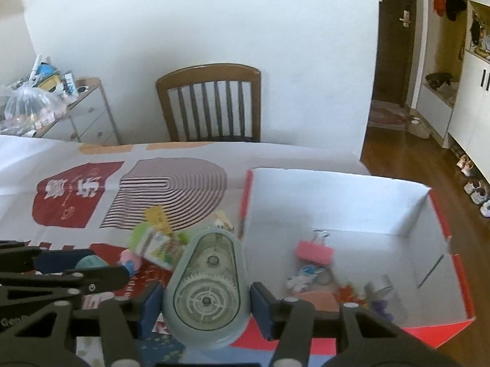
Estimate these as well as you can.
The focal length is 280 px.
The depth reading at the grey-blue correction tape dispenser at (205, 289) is 13.4 cm.
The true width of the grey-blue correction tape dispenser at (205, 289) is 4.1 cm.
